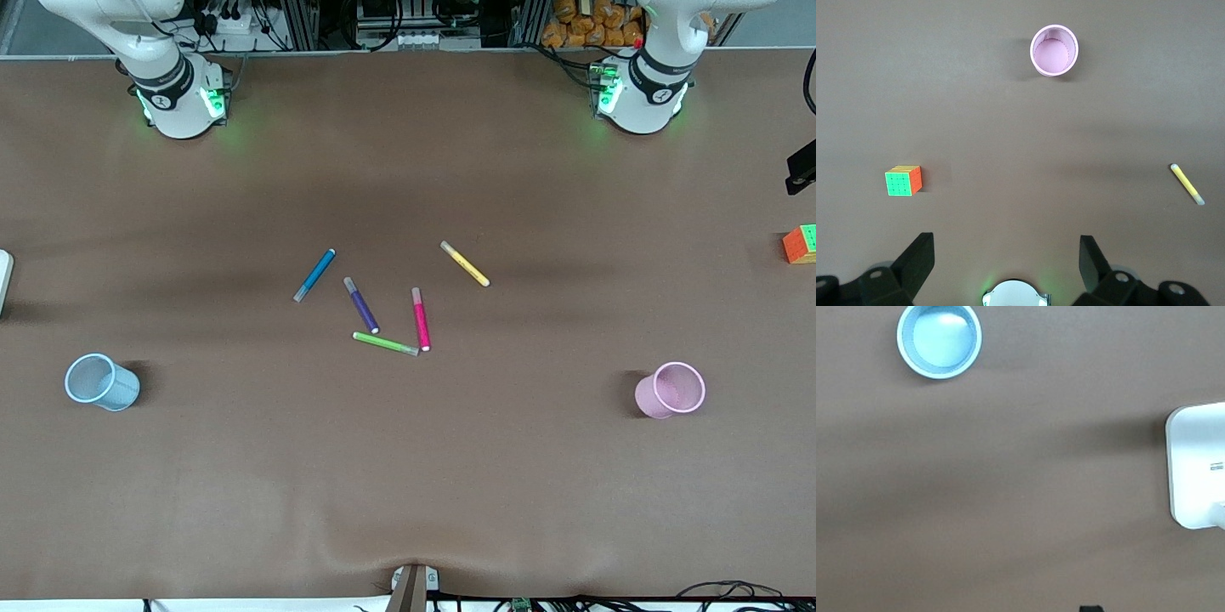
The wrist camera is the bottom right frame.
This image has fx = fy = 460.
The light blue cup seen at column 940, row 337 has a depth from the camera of 0.568 meters.
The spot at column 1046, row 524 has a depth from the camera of 0.647 meters.
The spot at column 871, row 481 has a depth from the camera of 0.610 meters.
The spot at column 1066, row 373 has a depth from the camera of 0.602 meters.
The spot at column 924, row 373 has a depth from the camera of 0.493 meters.
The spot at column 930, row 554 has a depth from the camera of 0.642 meters.
